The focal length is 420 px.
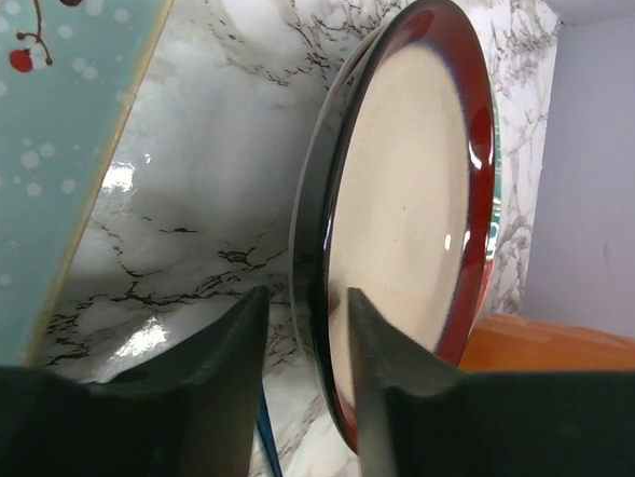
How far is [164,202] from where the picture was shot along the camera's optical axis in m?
0.141

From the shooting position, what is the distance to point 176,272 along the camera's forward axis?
0.148 metres

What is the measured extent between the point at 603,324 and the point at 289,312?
45.8 centimetres

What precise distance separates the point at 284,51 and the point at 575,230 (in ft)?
1.516

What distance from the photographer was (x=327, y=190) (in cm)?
11.7

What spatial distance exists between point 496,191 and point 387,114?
0.421 ft

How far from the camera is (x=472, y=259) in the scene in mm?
278

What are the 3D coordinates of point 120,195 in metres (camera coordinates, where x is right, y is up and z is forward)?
(-0.060, 0.013, 0.130)

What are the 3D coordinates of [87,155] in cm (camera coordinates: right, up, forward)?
(-4.6, 1.6, 8.4)

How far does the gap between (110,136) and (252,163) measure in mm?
84

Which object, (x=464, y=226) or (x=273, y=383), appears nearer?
(x=273, y=383)

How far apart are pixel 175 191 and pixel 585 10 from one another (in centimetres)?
50.0

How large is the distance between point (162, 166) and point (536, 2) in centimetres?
40.4

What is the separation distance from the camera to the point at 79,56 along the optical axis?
83mm

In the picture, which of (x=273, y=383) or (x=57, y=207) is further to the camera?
(x=273, y=383)

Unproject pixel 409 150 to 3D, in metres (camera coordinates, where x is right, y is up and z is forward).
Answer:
(0.045, 0.043, 0.206)

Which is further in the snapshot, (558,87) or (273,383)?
(558,87)

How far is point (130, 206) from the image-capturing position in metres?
0.133

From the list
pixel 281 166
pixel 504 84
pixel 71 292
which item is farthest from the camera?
pixel 504 84

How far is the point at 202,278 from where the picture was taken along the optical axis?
0.156 metres

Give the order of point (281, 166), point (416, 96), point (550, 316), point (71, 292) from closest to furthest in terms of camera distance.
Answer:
point (71, 292) < point (281, 166) < point (416, 96) < point (550, 316)

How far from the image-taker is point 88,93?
0.084m

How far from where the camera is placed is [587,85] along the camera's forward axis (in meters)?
0.480
